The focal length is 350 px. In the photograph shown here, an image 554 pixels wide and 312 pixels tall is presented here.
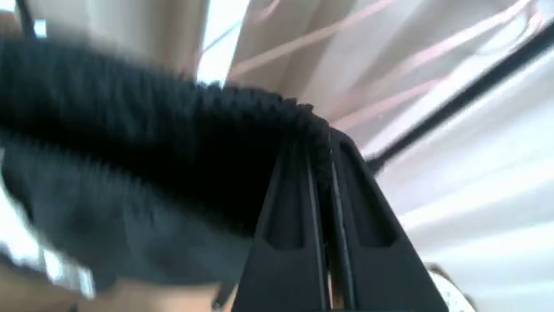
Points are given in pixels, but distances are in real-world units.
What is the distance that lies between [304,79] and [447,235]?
58.2 cm

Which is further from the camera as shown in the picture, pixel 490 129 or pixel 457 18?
pixel 490 129

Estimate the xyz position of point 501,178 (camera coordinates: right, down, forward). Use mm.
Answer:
(437, 43, 659)

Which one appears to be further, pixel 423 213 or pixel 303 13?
pixel 423 213

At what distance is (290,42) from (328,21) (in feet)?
0.473

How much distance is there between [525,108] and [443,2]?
0.790ft

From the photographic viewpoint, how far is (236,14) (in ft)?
2.270

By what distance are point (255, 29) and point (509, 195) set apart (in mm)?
627

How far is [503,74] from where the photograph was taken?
0.323 meters

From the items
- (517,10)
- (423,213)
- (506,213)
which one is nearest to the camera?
(517,10)

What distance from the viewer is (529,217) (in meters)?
0.709

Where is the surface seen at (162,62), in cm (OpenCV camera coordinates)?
(-32.9, -27.1, 102.4)

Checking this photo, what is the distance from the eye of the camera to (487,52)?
1.636 ft

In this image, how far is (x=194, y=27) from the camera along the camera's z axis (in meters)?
0.808

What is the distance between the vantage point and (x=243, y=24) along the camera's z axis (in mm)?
681

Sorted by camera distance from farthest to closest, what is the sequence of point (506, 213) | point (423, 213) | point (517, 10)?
point (423, 213) > point (506, 213) > point (517, 10)

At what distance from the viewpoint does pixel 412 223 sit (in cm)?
97.3

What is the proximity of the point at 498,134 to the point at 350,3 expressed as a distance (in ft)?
1.208

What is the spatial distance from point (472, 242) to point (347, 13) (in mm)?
657

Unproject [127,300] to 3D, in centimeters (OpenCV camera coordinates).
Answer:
(-45.7, 44.2, 108.2)

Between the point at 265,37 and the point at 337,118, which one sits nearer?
the point at 265,37

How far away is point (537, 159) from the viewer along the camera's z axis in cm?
59.0

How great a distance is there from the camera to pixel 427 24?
54.1 centimetres
